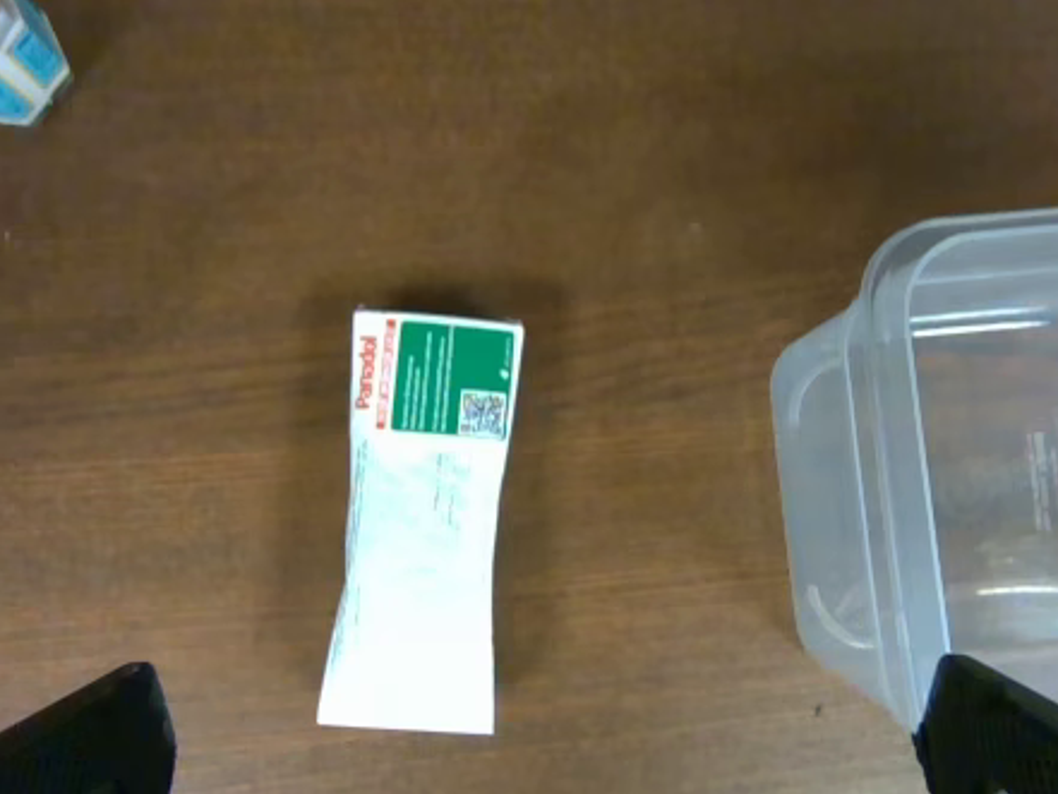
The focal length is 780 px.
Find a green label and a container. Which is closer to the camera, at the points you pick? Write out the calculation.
Green label: pixel (452, 356), depth ≈ 23.2 cm
Container: pixel (1044, 404), depth ≈ 27.5 cm
Comparison: 23.2 < 27.5
Closer to the camera: green label
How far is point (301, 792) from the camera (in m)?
0.246
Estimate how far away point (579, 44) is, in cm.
27.6
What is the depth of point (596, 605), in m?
0.258
